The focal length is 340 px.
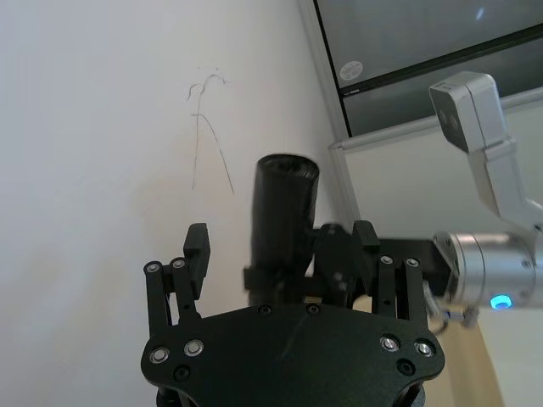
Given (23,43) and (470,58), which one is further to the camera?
(470,58)

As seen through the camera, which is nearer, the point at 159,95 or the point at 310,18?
the point at 159,95

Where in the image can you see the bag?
(286, 213)

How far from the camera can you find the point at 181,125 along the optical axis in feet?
1.296

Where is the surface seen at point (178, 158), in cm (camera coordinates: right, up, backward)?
(-10.7, 4.6, -38.1)

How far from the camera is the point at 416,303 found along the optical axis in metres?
0.146

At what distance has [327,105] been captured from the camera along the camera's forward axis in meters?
1.231

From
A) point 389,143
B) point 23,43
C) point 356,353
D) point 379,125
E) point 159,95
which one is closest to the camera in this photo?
point 356,353

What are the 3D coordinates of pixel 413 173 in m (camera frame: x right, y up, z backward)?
(0.438, 0.077, -1.036)

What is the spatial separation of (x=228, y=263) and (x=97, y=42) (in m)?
0.287

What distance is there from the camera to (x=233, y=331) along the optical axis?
12.3cm

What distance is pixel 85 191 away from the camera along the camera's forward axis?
25.9 centimetres

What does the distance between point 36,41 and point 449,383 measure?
0.566 metres

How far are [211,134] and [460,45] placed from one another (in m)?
1.150

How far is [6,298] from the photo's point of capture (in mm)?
195

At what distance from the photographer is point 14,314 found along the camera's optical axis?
0.648 feet

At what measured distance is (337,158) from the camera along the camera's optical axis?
1.100m

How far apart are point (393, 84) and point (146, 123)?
118.4 cm
